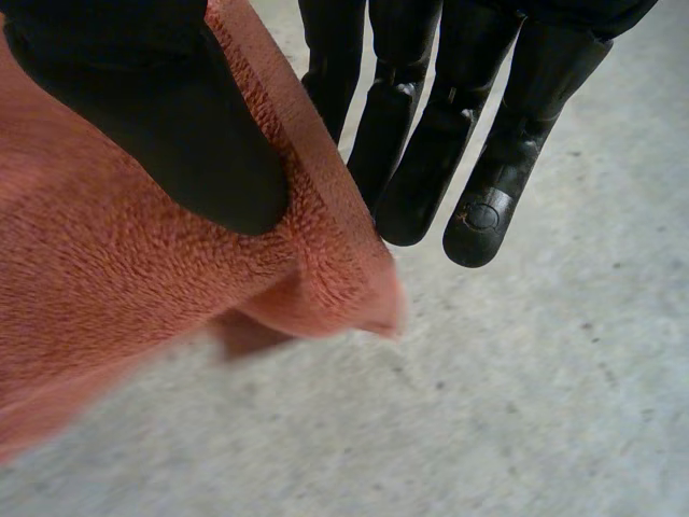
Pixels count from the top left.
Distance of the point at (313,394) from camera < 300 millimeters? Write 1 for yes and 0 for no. 0
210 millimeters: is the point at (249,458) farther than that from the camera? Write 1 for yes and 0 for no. 1
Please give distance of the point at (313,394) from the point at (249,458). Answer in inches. 4.2 inches
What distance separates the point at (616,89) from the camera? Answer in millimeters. Approximately 815 millimeters.
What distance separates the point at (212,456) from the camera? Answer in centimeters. 50.3 centimeters or so.
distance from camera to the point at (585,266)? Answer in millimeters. The camera is 681 millimeters from the point at (585,266).
